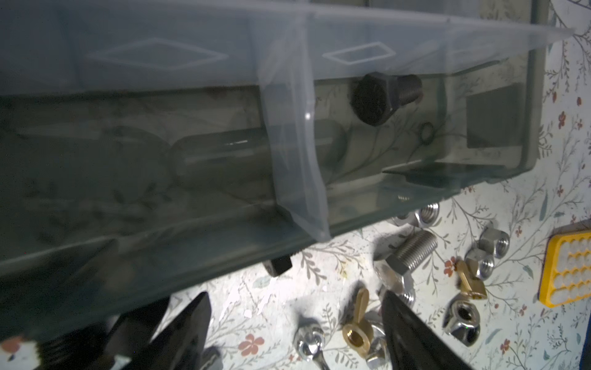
Input: From where the camera stands, is the spot at (243, 314) or the spot at (59, 153) closer?
a: the spot at (243, 314)
b: the spot at (59, 153)
Output: b: the spot at (59, 153)
Input: Can you estimate how far the spot at (332, 140) is from the spot at (480, 233)?
a: 112 mm
b: 186 mm
Output: b: 186 mm
Input: Is the spot at (467, 194) farther from the camera than the spot at (332, 140), or is it the other way around?
a: the spot at (467, 194)
b: the spot at (332, 140)
Output: a: the spot at (467, 194)
